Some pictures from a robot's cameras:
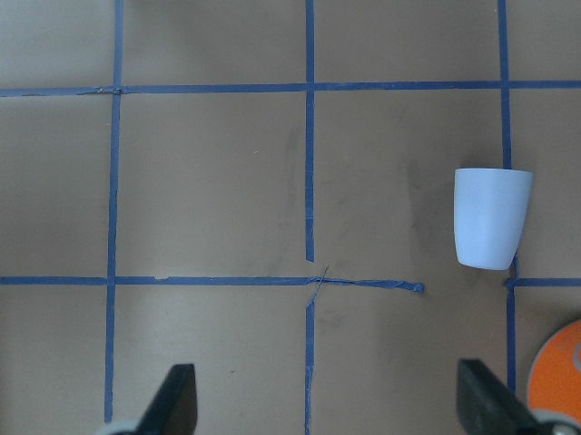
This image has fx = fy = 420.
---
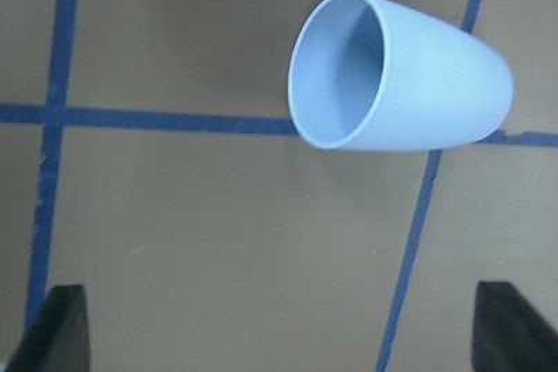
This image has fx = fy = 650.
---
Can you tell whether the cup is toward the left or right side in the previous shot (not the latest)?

right

